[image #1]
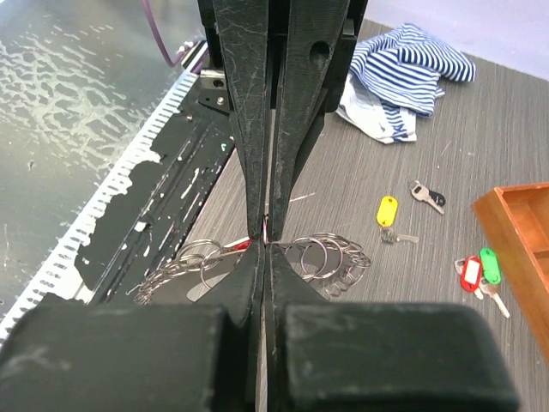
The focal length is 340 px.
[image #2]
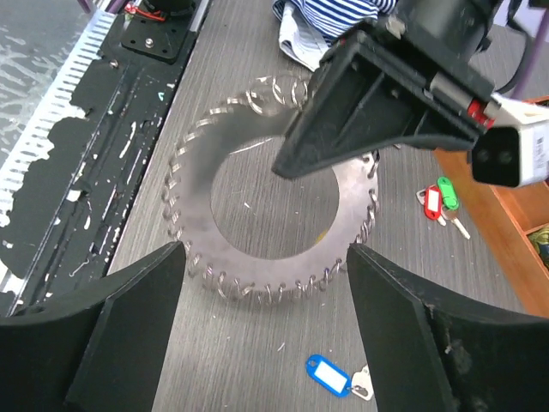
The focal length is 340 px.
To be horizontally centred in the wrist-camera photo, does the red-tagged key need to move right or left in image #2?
Left.
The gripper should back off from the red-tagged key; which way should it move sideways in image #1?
Left.
